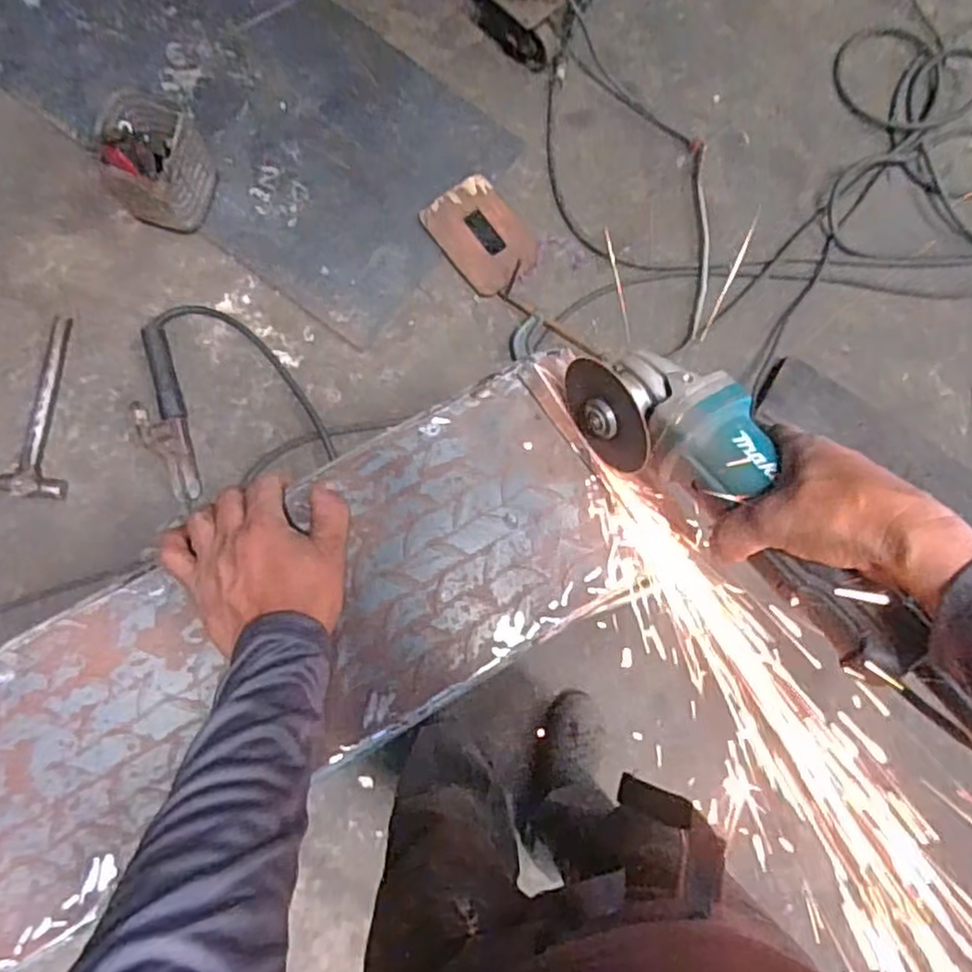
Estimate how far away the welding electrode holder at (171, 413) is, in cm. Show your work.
Endpoints: (143, 327), (192, 511)
Real span ~ 33.8 cm
Apparent span = sqrt((192 - 143)**2 + (511 - 327)**2) = 190 px
Focal length ~ 720 px
Depth = focal length * real span / apparent span = 720 * 33.8 / 190 = 128.1 cm
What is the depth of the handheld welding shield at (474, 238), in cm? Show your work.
Endpoints: (436, 198), (510, 289)
Real span ~ 22.8 cm
Apparent span = sqrt((510 - 436)**2 + (289 - 198)**2) = 117 px
Depth = focal length * real span / apparent span = 720 * 22.8 / 117 = 140.3 cm
